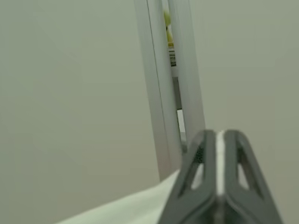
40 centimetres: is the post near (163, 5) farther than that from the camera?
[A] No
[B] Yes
B
